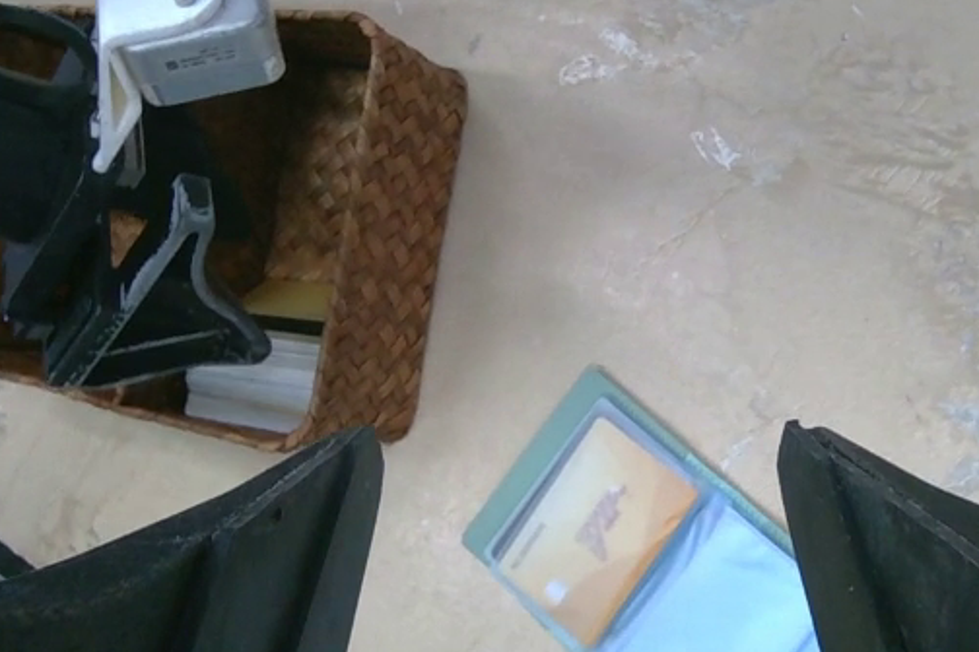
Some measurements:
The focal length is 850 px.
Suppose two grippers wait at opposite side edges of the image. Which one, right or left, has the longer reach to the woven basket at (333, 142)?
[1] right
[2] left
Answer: 1
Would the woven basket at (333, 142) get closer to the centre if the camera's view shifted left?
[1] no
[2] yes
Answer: 2
